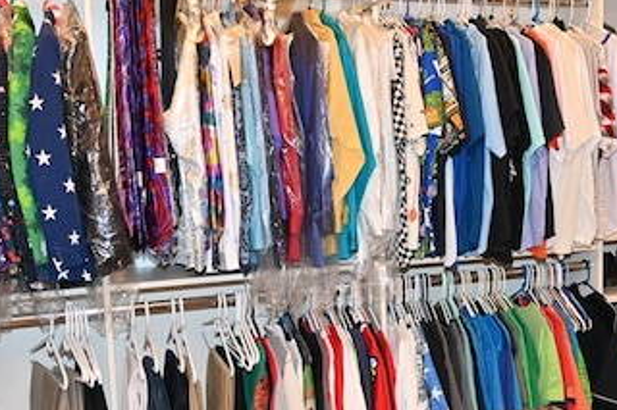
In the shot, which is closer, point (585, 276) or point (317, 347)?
point (317, 347)

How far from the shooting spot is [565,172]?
286 cm

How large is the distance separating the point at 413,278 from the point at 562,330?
22.6 inches

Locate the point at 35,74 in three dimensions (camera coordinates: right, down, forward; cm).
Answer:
(-74, -36, 246)

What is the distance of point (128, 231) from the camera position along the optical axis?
2.58 meters

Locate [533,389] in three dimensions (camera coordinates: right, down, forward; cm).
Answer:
(79, 65, 287)

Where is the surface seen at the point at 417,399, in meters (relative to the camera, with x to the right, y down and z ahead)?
(0.36, 0.65, 2.75)

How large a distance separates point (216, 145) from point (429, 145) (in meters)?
0.68

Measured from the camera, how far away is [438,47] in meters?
2.76

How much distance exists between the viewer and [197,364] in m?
3.09

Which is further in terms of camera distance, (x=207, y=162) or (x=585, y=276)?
(x=585, y=276)

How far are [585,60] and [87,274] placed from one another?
1794 mm

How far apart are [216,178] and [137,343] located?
2.15ft

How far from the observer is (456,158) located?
2.78m

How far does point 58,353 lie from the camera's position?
2.80 meters

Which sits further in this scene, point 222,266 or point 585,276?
point 585,276

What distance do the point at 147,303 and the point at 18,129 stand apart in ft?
2.49

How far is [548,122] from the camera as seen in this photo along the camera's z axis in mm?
2771

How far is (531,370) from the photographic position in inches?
113

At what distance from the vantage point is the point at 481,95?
2.77 metres

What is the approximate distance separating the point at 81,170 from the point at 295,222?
0.63m
